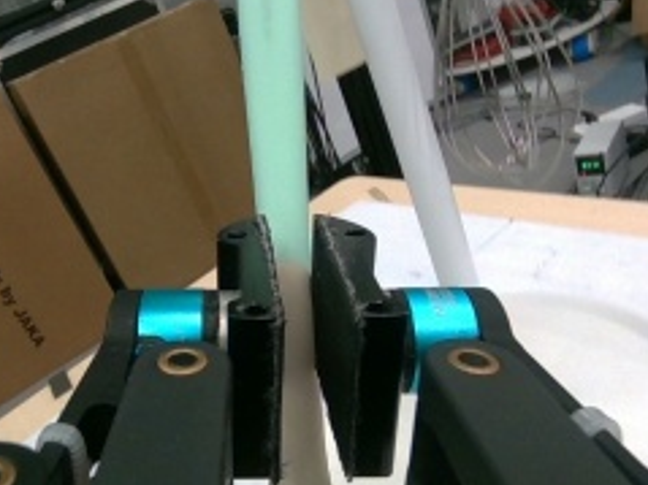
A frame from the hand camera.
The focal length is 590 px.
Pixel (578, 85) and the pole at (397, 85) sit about 251 cm from each other.
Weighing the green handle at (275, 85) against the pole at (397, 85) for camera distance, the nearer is the green handle.
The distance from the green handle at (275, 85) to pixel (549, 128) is 234 cm.
